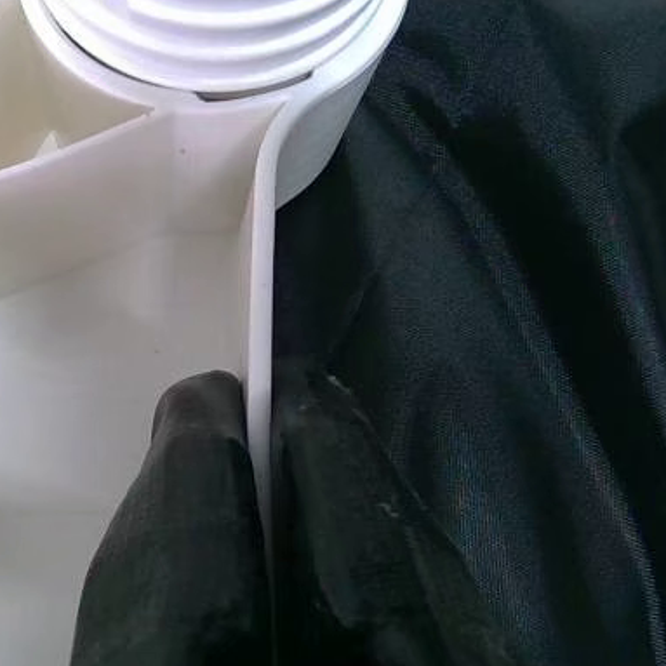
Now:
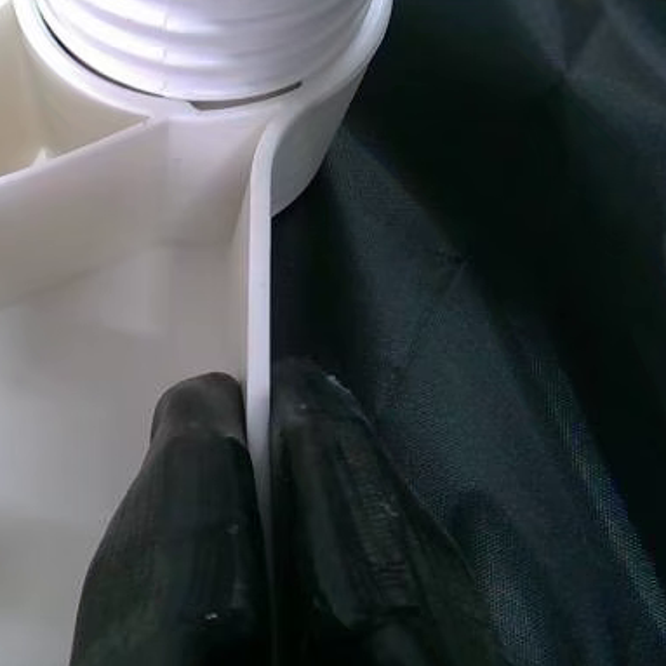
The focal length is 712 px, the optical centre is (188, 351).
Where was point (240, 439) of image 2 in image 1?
on the gripper
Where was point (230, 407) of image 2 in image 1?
on the gripper
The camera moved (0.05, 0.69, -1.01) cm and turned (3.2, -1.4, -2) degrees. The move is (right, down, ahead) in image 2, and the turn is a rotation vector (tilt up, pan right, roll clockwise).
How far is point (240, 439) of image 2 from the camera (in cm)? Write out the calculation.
Same point in image 1: it moves with the camera, so can't triangulate
Depth by eye ~ 7.3 cm
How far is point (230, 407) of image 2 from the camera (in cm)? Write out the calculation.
Same point in image 1: it moves with the camera, so can't triangulate
Depth by eye ~ 7.9 cm
